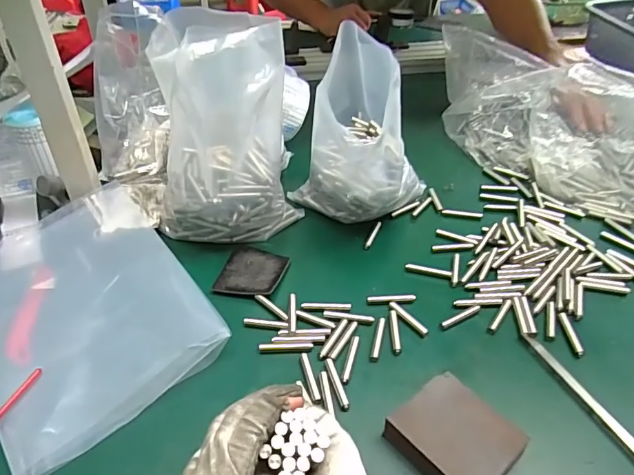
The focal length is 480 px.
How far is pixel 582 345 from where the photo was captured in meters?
0.441

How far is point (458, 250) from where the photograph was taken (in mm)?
545

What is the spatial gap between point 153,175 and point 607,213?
1.904ft

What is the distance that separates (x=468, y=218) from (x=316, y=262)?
0.685 feet

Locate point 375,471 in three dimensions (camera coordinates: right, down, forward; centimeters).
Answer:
(4.3, 17.2, 35.1)

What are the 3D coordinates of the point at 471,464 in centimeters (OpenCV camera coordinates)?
(10.8, 15.8, 33.2)

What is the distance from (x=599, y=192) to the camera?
0.633 metres

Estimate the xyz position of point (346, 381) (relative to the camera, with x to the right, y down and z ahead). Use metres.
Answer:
(0.026, 0.123, 0.407)

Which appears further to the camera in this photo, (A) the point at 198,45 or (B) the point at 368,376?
(A) the point at 198,45

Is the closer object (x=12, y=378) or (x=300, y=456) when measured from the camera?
(x=300, y=456)

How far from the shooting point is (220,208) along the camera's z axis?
0.510m

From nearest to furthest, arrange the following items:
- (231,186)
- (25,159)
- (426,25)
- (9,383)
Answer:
(9,383)
(231,186)
(25,159)
(426,25)

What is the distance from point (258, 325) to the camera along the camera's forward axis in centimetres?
45.3

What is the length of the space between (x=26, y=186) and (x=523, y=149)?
0.694 m

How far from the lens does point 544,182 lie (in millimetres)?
653

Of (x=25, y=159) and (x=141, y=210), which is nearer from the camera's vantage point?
(x=141, y=210)

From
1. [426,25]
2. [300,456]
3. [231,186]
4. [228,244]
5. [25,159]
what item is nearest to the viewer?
[300,456]

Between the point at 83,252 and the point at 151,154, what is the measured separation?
0.163 metres

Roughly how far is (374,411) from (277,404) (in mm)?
120

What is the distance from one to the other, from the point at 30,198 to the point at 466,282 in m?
0.549

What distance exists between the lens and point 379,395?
0.398 metres

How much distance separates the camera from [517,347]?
44.2 cm

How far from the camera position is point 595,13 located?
98.8cm
